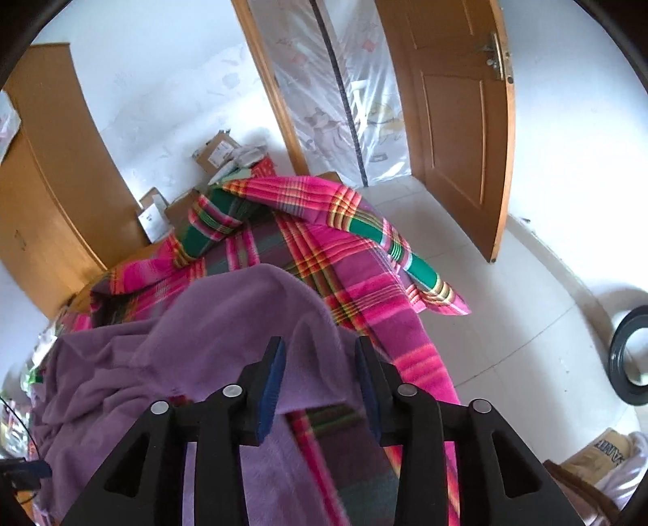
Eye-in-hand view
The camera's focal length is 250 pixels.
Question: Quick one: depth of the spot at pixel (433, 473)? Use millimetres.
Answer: 42 millimetres.

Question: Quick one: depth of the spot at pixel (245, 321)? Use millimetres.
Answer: 162 millimetres.

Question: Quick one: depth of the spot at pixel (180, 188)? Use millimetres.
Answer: 1186 millimetres.

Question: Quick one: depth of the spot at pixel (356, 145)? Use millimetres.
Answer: 1518 millimetres.

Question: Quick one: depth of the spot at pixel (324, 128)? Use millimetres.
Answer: 1397 millimetres.

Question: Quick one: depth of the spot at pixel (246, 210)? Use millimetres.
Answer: 319 millimetres.

